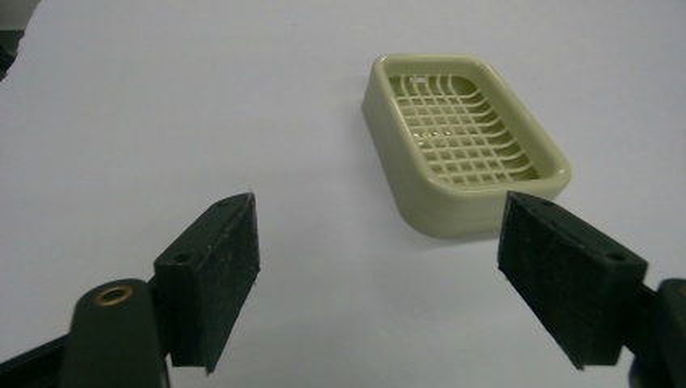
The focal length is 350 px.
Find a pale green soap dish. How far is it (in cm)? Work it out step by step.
Pixel: (465, 147)
Endpoints: (385, 173), (517, 99)
Span in the image = sqrt((517 - 385)**2 + (173 - 99)**2) = 151 px
Real span ~ 9.1 cm
Distance from the camera = focal length * real span / span in the image = 350 * 9.1 / 151 = 21.1 cm
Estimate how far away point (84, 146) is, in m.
0.19
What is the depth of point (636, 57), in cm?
35.4
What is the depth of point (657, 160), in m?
0.25
